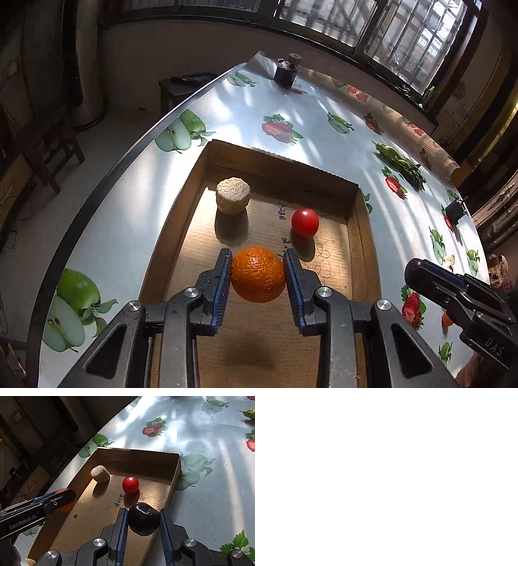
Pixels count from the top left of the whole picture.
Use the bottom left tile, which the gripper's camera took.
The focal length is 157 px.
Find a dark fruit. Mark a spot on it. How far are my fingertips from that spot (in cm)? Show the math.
Where the fingertips would meet: at (143, 514), depth ≈ 12.9 cm
Dark fruit: at (143, 519), depth ≈ 11.3 cm
Ahead = object depth − fingertip depth = 11.3 − 12.9 = -1.6 cm
Right of the fingertips ≈ 0.0 cm
Down from the fingertips ≈ -0.1 cm
Distance = √(ahead² + right² + down²) = √((-1.6)² + 0.0² + (-0.1)²) = 1.6 cm
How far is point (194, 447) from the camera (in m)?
0.31
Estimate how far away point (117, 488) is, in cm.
30.0
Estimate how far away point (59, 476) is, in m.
0.35
